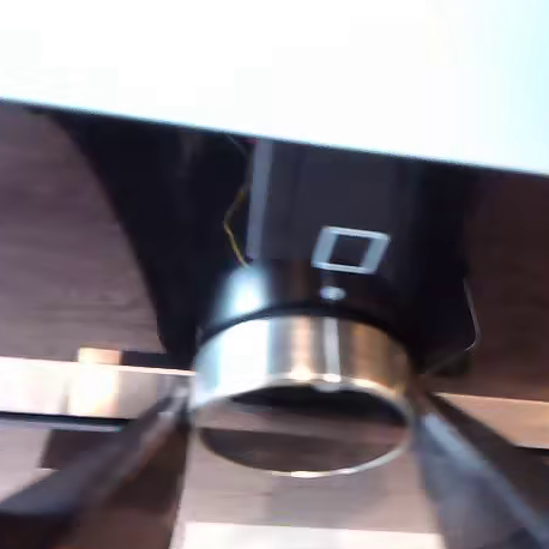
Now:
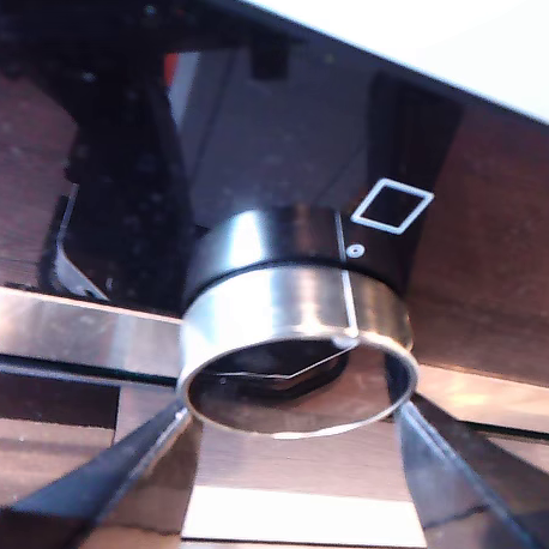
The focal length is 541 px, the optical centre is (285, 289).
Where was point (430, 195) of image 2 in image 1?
moved
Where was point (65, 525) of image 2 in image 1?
on the gripper
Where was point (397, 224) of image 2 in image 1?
moved
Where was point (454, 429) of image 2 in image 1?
on the gripper
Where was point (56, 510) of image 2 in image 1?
on the gripper
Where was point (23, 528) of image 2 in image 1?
on the gripper
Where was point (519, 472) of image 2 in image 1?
on the gripper
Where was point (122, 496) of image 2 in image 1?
on the gripper
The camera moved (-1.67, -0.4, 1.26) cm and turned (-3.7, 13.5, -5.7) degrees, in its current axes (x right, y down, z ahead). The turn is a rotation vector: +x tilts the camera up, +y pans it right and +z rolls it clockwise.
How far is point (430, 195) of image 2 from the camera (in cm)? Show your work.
Same point in image 1: it moved, so can't triangulate
Depth by eye ≈ 8.8 cm
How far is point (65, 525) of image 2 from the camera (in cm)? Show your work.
Same point in image 1: it moves with the camera, so can't triangulate
Depth by eye ≈ 7.0 cm
